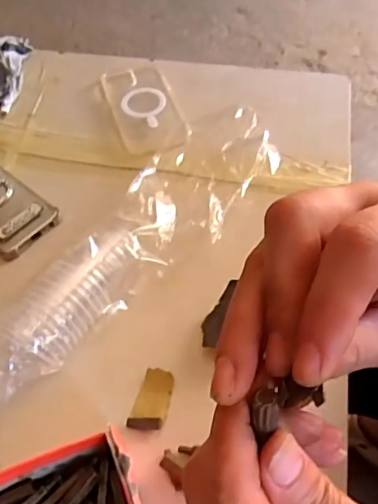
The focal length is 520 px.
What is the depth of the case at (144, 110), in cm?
67.4
